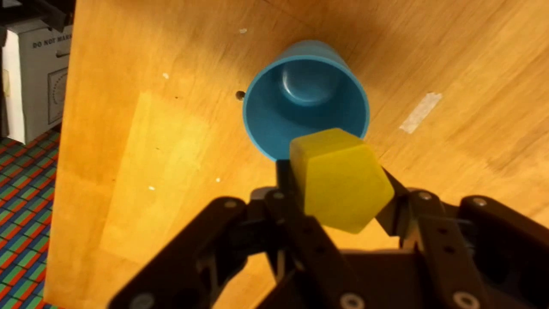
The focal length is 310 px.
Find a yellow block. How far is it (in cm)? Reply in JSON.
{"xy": [343, 182], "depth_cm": 13.0}
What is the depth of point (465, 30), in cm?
24.2
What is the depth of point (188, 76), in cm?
29.0
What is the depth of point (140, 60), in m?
0.29
